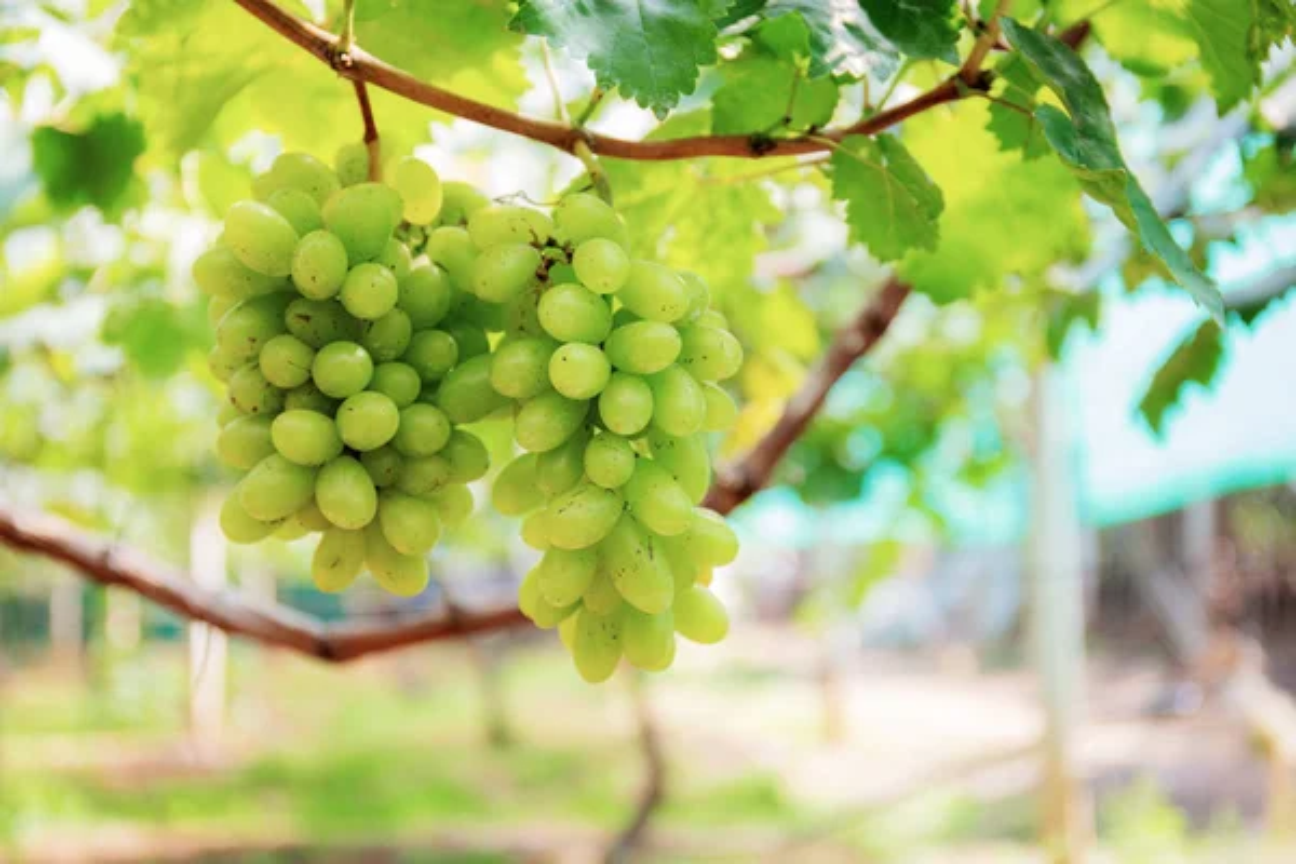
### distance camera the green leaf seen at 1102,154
Depth: 59.8 cm.

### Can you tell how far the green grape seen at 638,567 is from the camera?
About 59.5 cm.

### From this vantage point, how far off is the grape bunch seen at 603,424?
About 61.6 cm from the camera.

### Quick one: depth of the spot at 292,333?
63.6 cm.

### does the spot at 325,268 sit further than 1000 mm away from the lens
No.

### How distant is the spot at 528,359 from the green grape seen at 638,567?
roughly 7.9 cm

